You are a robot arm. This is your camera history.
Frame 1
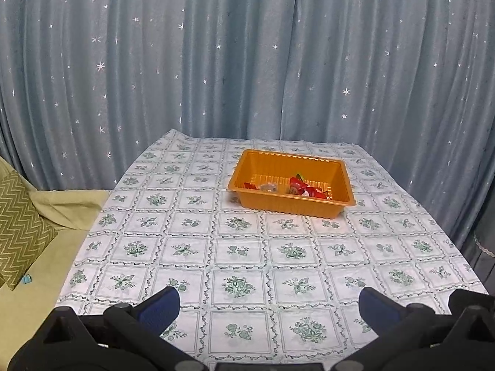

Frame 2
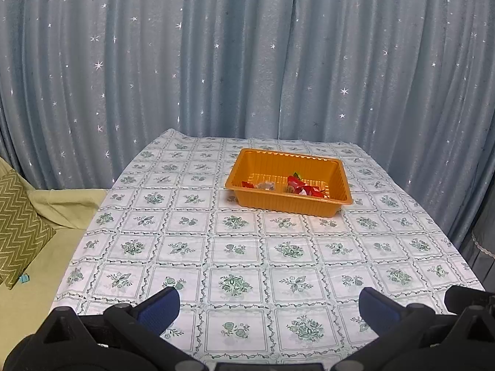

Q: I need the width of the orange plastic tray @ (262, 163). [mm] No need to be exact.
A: 274 millimeters
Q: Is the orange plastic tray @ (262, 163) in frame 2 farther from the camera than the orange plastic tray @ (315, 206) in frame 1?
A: Yes
